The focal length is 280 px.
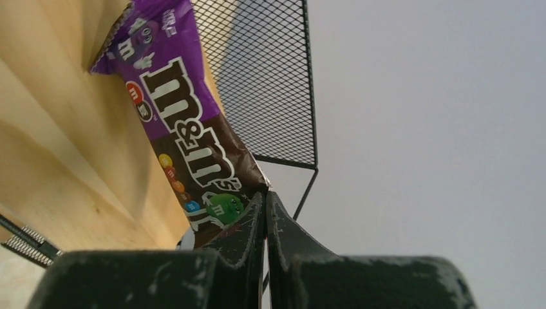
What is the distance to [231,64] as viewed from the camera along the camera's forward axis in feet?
1.762

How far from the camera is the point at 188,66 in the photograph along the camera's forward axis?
12.8cm

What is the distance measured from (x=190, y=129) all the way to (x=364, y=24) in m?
0.452

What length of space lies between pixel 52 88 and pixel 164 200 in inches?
3.94

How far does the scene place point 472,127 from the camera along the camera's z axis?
0.393 metres

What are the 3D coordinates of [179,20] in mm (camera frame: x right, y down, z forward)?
(-42, -61, 124)

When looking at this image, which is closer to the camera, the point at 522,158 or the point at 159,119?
the point at 159,119

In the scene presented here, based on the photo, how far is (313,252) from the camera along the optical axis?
2.98 inches

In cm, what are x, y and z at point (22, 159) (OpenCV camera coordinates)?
(-10.6, 0.1, 11.6)

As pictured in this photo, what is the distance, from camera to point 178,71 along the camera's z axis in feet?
0.423

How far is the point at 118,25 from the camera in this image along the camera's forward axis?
131mm

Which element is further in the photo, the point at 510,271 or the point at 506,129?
the point at 506,129

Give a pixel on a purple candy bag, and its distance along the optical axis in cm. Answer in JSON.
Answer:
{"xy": [187, 122], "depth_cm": 13.6}

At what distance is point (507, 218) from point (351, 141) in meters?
0.226

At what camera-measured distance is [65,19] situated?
0.400 feet

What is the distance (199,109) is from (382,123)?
37.2cm

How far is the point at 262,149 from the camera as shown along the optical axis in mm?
263

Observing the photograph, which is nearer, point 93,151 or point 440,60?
point 93,151
